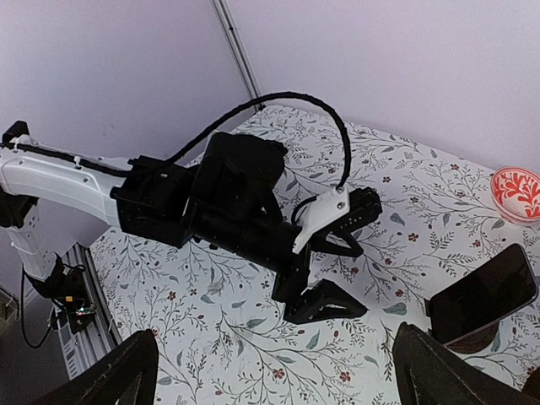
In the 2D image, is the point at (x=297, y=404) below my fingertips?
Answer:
Yes
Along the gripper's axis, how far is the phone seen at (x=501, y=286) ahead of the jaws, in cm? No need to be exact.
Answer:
Approx. 11 centimeters
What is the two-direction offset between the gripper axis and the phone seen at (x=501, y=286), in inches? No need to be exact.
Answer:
10 inches to the right, 4 inches down
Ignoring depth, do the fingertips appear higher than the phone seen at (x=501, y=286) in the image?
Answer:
No
